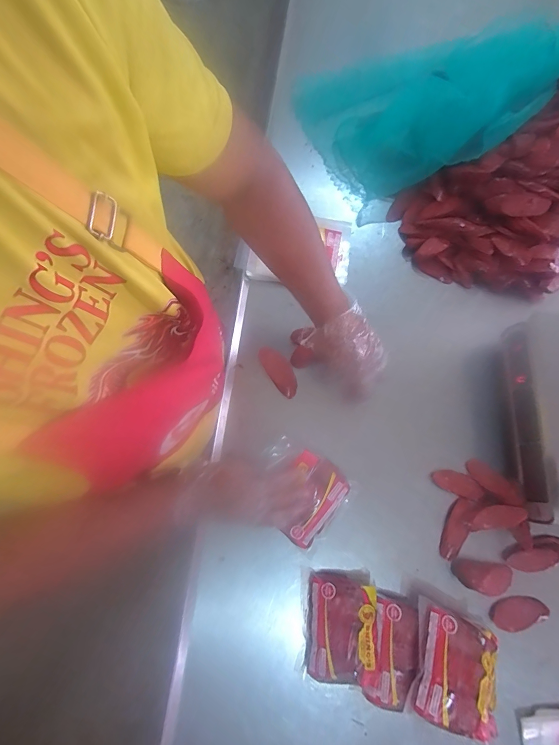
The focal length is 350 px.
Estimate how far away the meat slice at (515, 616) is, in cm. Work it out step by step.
Endpoints: (491, 621), (544, 604)
Real size ≈ 9.1 cm
Size in pixels = √((544 - 491)² + (621 - 604)²) = 56 px
Distance from the camera = focal length · real size / size in pixels = 350 · 9.1 / 56 = 56.9 cm
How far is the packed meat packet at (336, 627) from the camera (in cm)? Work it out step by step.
Endpoints: (344, 570), (339, 684)
Real size ≈ 17.6 cm
Size in pixels = √((344 - 339)² + (684 - 570)²) = 114 px
Distance from the camera = focal length · real size / size in pixels = 350 · 17.6 / 114 = 54.0 cm
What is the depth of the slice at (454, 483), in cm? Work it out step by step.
Endpoints: (432, 472), (484, 495)
Real size ≈ 10.2 cm
Size in pixels = √((484 - 432)² + (495 - 472)²) = 57 px
Distance from the camera = focal length · real size / size in pixels = 350 · 10.2 / 57 = 62.6 cm
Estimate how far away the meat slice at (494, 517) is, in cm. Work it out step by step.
Endpoints: (471, 520), (527, 518)
Real size ≈ 9.5 cm
Size in pixels = √((527 - 471)² + (520 - 518)²) = 56 px
Distance from the camera = focal length · real size / size in pixels = 350 · 9.5 / 56 = 59.4 cm
